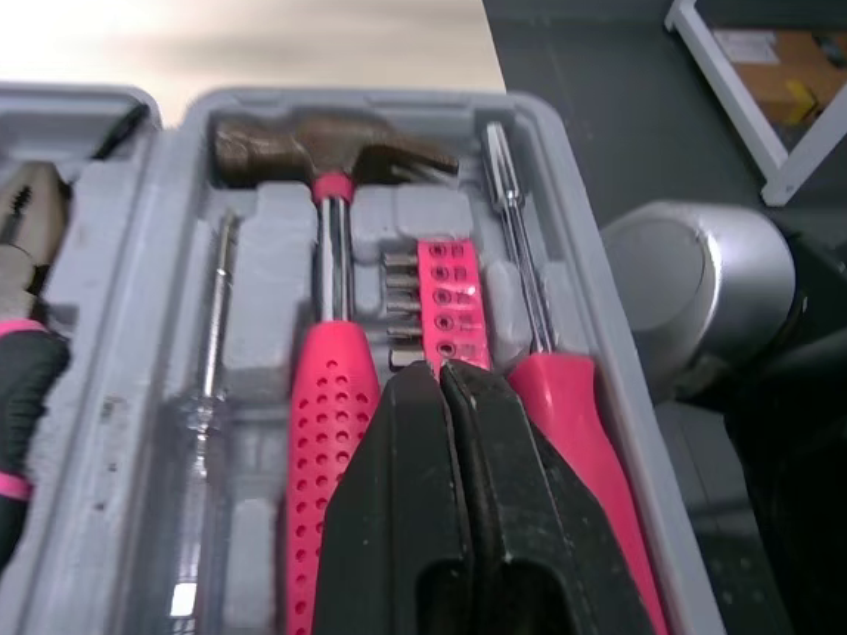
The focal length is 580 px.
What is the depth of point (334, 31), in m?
0.239
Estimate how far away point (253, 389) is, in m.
0.134
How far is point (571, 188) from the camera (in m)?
0.166
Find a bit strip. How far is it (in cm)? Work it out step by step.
Location: (446, 299)
Edge pixels: (387, 307), (481, 303)
Size in pixels = sqrt((481 - 387)**2 + (307 - 303)**2) = 94 px
Real size ~ 2.4 cm
Depth = focal length * real size / size in pixels = 580 * 2.4 / 94 = 14.8 cm
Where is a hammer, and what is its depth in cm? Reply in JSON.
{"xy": [329, 151], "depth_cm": 16.9}
